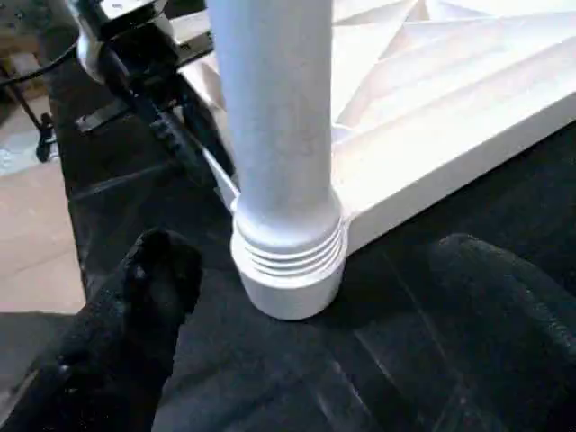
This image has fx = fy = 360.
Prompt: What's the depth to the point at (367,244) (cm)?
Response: The point at (367,244) sits about 21.3 cm away.

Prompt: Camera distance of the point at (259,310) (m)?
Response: Roughly 0.186 m.

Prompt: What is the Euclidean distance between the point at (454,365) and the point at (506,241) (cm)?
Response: Looks like 9.0 cm.

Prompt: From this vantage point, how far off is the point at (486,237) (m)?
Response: That's 0.212 m.

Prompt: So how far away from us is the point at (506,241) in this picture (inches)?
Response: The camera is 8.2 in from the point at (506,241).

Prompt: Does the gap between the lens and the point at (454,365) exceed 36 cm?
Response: no

